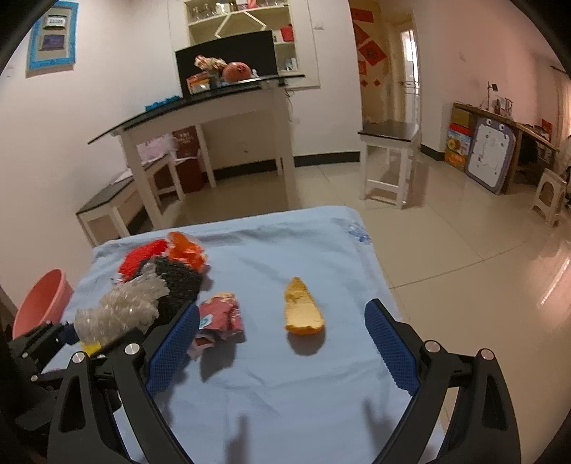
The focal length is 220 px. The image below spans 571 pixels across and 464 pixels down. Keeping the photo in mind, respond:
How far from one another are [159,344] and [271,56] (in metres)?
1.702

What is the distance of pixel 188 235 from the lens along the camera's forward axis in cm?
35.9

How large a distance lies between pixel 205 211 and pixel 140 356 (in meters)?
1.540

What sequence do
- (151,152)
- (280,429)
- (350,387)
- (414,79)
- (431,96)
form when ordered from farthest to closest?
(414,79)
(431,96)
(151,152)
(350,387)
(280,429)

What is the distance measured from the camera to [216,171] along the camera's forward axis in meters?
1.869

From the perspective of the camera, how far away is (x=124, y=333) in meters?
0.128

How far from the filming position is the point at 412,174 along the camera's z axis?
1675mm

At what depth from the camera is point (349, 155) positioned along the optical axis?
1.927 m

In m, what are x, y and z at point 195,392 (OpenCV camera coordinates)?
(-0.085, 0.146, 0.163)

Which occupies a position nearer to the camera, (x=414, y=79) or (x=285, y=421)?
(x=285, y=421)

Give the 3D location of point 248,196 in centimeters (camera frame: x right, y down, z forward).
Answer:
(-26.7, -33.3, 159.5)

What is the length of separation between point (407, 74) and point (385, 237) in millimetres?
2785

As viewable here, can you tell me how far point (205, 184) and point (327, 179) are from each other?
108.6cm

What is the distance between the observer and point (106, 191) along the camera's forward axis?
0.956 meters

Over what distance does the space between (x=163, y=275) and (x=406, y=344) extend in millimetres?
217

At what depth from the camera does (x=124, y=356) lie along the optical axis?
0.063m

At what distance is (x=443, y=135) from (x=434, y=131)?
5.10 inches

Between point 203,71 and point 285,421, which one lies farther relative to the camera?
point 203,71

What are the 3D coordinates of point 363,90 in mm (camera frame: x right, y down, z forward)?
(1106, -2114, 2412)

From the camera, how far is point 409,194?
1.401m

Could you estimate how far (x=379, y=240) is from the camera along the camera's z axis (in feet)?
3.505

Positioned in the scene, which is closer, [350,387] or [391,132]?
[350,387]

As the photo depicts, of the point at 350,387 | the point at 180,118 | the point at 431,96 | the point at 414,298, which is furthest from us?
the point at 431,96
